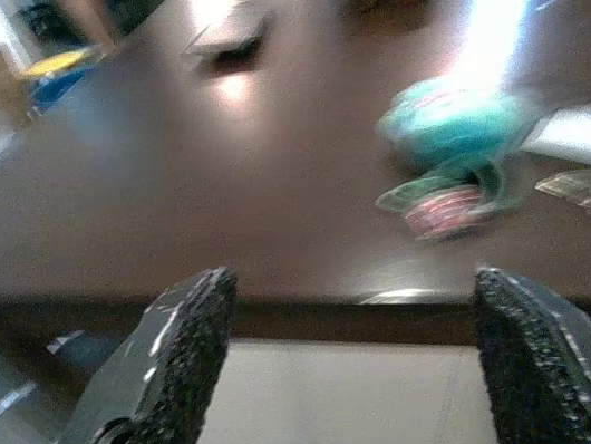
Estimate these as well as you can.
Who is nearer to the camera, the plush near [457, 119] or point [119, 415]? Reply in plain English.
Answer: It's point [119, 415].
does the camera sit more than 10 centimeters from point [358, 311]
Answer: yes
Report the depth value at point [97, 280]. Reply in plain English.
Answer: About 24.9 centimeters.
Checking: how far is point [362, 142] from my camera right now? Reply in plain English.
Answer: It's roughly 32.2 centimeters from the lens.
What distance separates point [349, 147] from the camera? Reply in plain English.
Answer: The depth is 31.9 centimeters.
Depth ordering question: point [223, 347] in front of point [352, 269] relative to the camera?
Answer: yes
